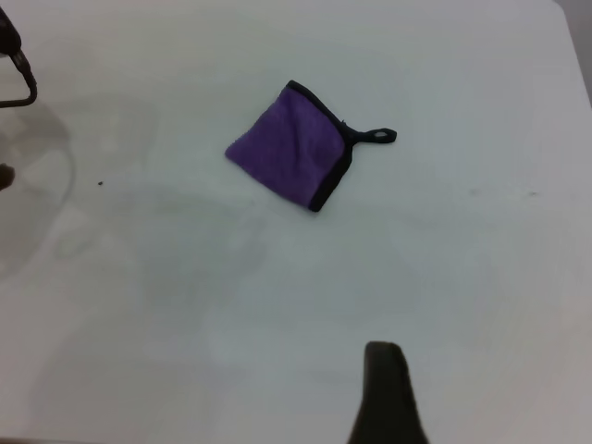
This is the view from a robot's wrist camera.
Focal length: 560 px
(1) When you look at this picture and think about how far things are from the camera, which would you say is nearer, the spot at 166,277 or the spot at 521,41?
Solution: spot at 166,277
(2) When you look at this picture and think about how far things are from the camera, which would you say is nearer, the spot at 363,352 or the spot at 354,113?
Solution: spot at 363,352
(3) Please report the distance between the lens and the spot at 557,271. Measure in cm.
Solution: 52.6
